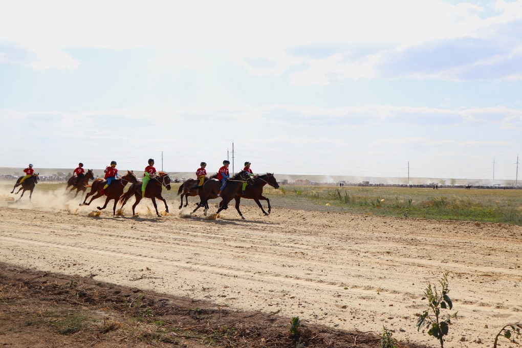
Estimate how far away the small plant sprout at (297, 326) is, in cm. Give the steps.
Edge pixels: (298, 317), (292, 335)
True size ≈ 25.7 cm
Apparent size = sqrt((298 - 292)^2 + (335 - 317)^2) = 19 px
Focal length ≈ 510 px
Distance = focal length * true size / apparent size = 510 * 25.7 / 19 = 689.8 cm
